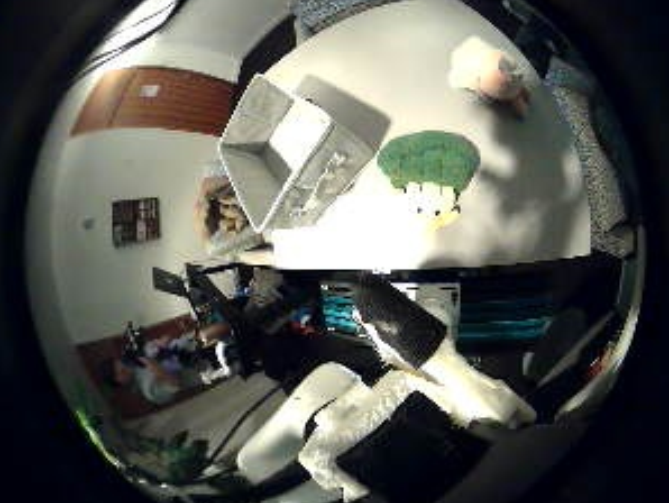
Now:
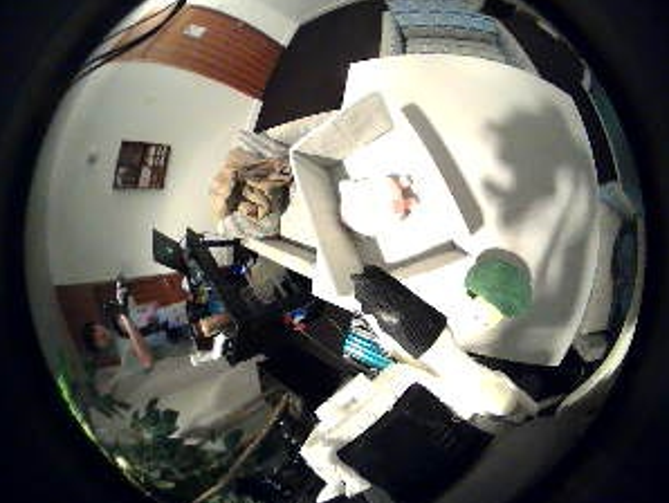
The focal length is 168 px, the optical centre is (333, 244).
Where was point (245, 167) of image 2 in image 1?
[217, 190]
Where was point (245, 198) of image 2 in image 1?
[223, 216]
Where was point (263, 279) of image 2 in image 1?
[261, 291]
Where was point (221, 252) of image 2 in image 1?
[228, 285]
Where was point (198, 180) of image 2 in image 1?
[190, 223]
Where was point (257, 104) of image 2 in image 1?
hidden
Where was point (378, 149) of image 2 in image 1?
[289, 119]
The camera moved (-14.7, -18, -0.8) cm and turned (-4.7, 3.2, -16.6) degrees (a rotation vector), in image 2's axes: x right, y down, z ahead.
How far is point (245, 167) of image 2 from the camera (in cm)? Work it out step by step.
Match in image 1: (217, 190)
Lens distortion: too large to triangulate
Depth ≈ 80.7 cm
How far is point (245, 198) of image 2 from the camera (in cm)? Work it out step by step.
Match in image 1: (223, 216)
Lens distortion: too large to triangulate
Depth ≈ 85.4 cm
